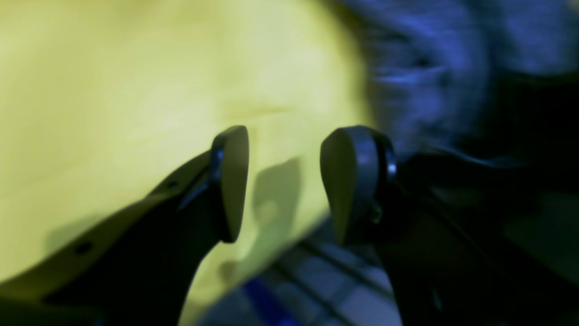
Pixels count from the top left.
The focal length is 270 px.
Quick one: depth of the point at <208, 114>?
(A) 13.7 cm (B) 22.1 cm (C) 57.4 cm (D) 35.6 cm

A

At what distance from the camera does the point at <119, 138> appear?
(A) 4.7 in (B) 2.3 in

A

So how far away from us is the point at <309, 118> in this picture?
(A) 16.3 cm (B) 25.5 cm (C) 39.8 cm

A

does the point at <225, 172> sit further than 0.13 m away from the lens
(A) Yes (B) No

B

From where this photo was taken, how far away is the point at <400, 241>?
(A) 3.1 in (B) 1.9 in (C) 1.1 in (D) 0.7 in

A

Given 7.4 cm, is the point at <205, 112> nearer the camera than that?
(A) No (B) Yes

A

